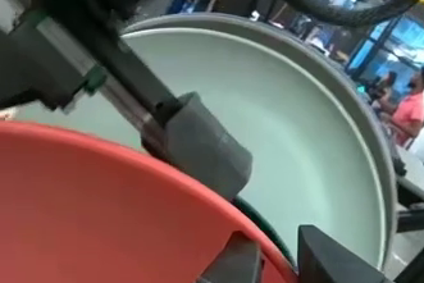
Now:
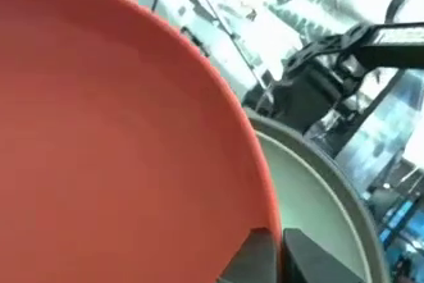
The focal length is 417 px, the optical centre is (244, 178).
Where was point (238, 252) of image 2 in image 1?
on the gripper
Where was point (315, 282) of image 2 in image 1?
on the gripper
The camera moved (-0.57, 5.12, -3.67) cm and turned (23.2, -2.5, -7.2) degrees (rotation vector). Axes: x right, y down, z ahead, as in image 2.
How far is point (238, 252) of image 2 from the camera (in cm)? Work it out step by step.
In image 1: it moves with the camera, so can't triangulate
Depth ~ 8.9 cm
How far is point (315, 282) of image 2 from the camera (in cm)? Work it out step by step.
In image 1: it moves with the camera, so can't triangulate
Depth ~ 7.5 cm
